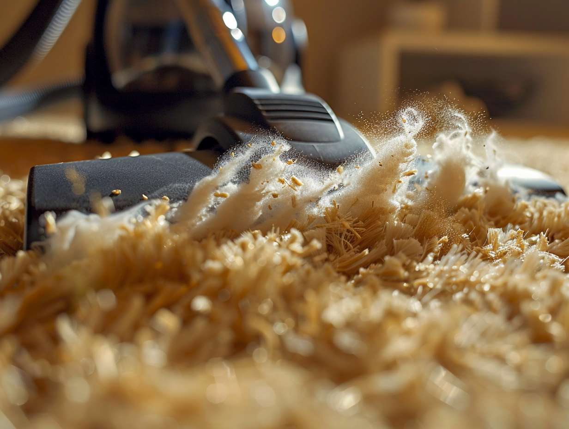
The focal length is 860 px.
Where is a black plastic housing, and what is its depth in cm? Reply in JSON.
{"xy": [104, 183], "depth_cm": 43.8}
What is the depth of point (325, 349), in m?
0.321
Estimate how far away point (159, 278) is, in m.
0.367
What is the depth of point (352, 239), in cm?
43.3
